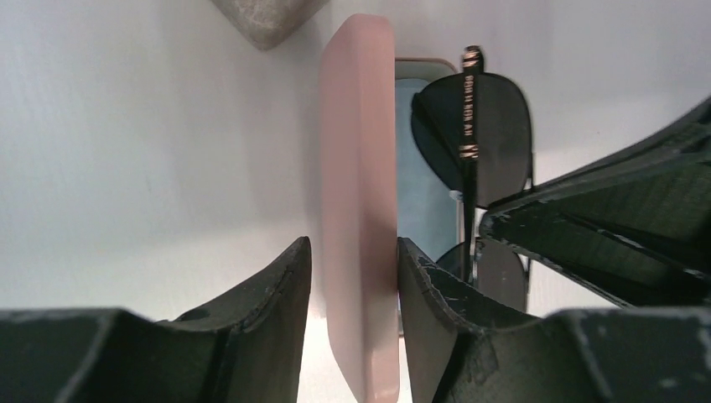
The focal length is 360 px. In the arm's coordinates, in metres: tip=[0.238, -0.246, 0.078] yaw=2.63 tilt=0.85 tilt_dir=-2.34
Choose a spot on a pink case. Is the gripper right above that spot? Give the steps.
Pink case: pixel (356, 77)
Going straight down, the gripper lands at: (353, 246)
Offset right in the picture ~ -0.002 m
Offset up in the picture ~ 0.064 m
Picture right, in the arm's axes = (cos(yaw), sin(yaw)) = (cos(2.63), sin(2.63)) = (-0.872, 0.490)
Picture up, in the arm's axes = (-sin(yaw), cos(yaw)) = (-0.490, -0.872)
Move = offset right * picture right + offset up * picture up = -0.002 * (-0.872, 0.490) + 0.064 * (-0.490, -0.872) = (-0.030, -0.057) m
Target = tip + move = (0.238, -0.246) + (-0.030, -0.057) = (0.208, -0.303) m
Distance to move = sqrt((-0.030)**2 + (-0.057)**2) = 0.064 m
Lined up (within 0.02 m)? 0.064 >= 0.02, so no
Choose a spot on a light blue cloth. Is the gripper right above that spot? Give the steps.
Light blue cloth: pixel (425, 203)
Going straight down, the gripper lands at: (353, 246)
Offset right in the picture ~ 0.066 m
Offset up in the picture ~ 0.012 m
Picture right, in the arm's axes = (cos(yaw), sin(yaw)) = (cos(2.63), sin(2.63)) = (-0.872, 0.490)
Picture up, in the arm's axes = (-sin(yaw), cos(yaw)) = (-0.490, -0.872)
Move = offset right * picture right + offset up * picture up = 0.066 * (-0.872, 0.490) + 0.012 * (-0.490, -0.872) = (-0.063, 0.022) m
Target = tip + move = (0.238, -0.246) + (-0.063, 0.022) = (0.175, -0.224) m
Distance to move = sqrt((-0.063)**2 + 0.022**2) = 0.067 m
Lined up (within 0.02 m)? 0.067 >= 0.02, so no
